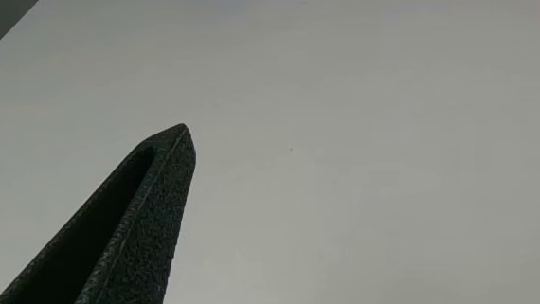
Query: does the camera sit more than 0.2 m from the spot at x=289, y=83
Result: yes
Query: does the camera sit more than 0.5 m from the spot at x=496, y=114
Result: no
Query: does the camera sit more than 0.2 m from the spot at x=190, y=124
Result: yes
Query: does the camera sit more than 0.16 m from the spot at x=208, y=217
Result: yes
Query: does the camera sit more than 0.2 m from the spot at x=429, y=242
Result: yes
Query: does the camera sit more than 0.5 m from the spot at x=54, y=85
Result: no
